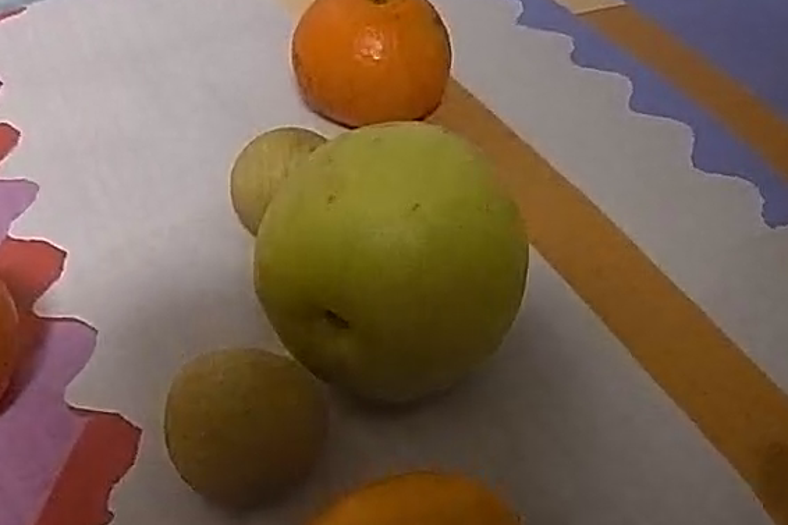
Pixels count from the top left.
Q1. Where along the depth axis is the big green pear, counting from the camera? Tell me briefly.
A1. Approximately 5.4 inches.

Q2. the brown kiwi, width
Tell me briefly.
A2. Maybe 1.1 inches.

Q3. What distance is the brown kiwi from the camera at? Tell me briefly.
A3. I'd say 5.4 inches.

